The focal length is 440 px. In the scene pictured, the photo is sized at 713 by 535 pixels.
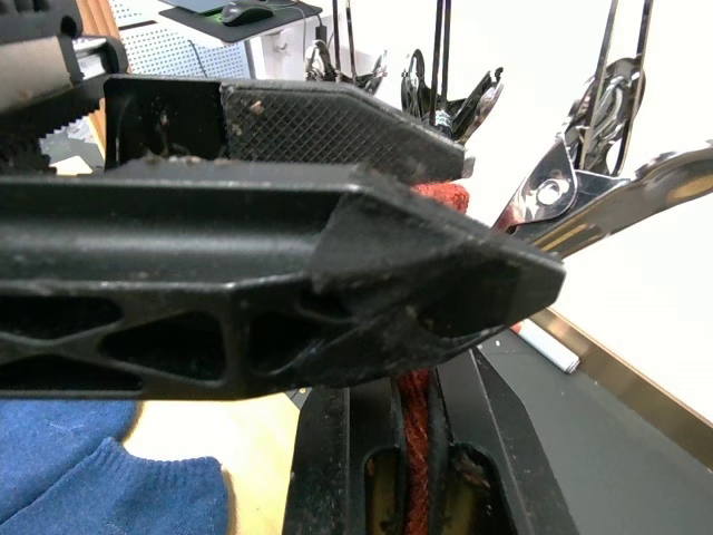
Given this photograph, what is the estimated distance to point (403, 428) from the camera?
0.061 meters

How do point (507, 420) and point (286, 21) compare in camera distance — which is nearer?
point (507, 420)

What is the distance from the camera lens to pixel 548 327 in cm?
112.5

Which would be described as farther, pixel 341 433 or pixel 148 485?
pixel 148 485

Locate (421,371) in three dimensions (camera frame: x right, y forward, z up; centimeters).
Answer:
(1.1, 7.3, -1.8)

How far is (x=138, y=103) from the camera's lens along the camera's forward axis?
8.5 centimetres

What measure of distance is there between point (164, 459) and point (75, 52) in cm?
23.0

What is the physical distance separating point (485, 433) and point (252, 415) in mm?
227

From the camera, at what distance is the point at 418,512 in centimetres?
6.2

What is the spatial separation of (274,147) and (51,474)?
24.8 cm

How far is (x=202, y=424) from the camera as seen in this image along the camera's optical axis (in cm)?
25.8

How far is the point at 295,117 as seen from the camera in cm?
8.0

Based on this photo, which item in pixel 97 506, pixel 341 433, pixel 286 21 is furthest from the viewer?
pixel 286 21

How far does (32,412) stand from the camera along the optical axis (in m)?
0.257

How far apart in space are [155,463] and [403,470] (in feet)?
0.715

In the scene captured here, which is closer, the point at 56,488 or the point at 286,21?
the point at 56,488

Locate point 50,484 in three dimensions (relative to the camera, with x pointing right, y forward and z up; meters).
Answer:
(-0.162, 0.230, -0.117)

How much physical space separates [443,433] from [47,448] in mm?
267

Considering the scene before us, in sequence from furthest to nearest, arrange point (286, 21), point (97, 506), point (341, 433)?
point (286, 21)
point (97, 506)
point (341, 433)

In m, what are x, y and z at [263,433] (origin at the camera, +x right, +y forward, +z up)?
(-0.054, 0.256, -0.099)

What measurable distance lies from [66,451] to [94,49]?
0.238 meters

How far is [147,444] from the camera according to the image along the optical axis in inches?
9.83

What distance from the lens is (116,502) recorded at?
22.3 cm
